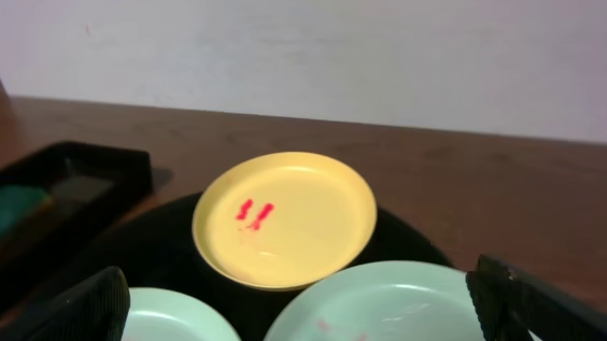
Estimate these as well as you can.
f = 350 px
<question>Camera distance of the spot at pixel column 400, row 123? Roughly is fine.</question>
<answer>Approx. 60cm.</answer>
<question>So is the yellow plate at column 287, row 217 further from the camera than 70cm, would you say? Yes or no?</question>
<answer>No.</answer>
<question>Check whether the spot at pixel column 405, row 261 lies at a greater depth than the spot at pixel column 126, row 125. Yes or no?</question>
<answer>No.</answer>
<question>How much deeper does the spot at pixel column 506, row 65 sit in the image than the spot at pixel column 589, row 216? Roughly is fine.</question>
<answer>Approx. 13cm.</answer>
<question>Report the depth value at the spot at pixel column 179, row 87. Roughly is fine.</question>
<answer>Approx. 70cm.</answer>
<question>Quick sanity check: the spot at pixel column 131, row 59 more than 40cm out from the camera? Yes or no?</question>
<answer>Yes.</answer>
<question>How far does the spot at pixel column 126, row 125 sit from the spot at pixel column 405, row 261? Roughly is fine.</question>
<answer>Approx. 58cm.</answer>
